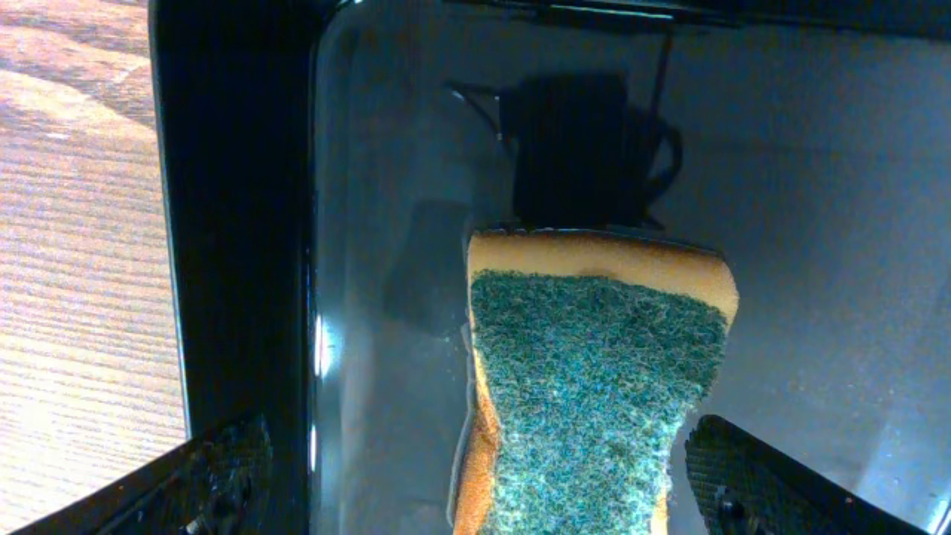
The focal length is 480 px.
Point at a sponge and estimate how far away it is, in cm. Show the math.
Pixel: (602, 309)
Edges: (475, 380), (705, 394)
Span in the image = √((705 - 475)² + (394 - 380)²) = 230 px
Real span ≈ 4.6 cm
Depth = focal length × real span / span in the image = 480 × 4.6 / 230 = 9.6 cm
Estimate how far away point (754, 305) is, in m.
0.12
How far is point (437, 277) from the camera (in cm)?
12.5
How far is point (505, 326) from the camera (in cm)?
9.6
